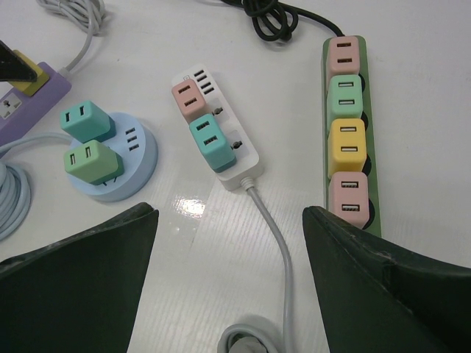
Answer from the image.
will need to grip the teal plug at x=216, y=151, how wide is it
(in centimeters) Use a full sentence.

The true width of the teal plug at x=216, y=151 is 2.5 centimeters.

will need to grip the green plug at x=92, y=162, how wide is it
(in centimeters) Use a full sentence.

The true width of the green plug at x=92, y=162 is 5.0 centimeters.

the round blue socket hub at x=133, y=143 vs the green plug at x=92, y=162, which is further away
Use a full sentence.

Given the round blue socket hub at x=133, y=143 and the green plug at x=92, y=162, the farther one from the lens is the round blue socket hub.

Please estimate the real-world length of the yellow plug at x=347, y=136, taking its longest visible dimension. (in centimeters) Use a full sentence.

The actual length of the yellow plug at x=347, y=136 is close to 4.3 centimeters.

What would a ruler say the teal plug at x=216, y=151 is, lengthwise? (in centimeters) Use a full sentence.

Lengthwise, the teal plug at x=216, y=151 comes in at around 5.6 centimeters.

